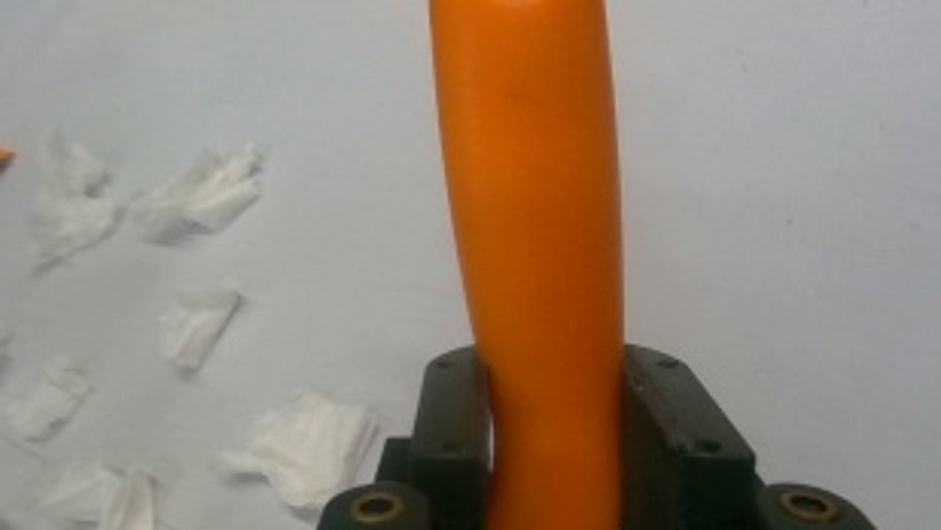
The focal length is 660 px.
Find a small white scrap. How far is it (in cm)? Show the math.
Pixel: (312, 437)
Endpoints: (276, 486), (325, 398)
Apparent span = sqrt((325 - 276)^2 + (486 - 398)^2) = 101 px
True span ≈ 3.2 cm
Depth = focal length * true span / apparent span = 660 * 3.2 / 101 = 20.9 cm
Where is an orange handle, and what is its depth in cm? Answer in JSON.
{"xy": [522, 50], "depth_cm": 8.1}
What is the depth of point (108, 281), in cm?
30.2
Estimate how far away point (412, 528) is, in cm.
6.8
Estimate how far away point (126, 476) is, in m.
0.229
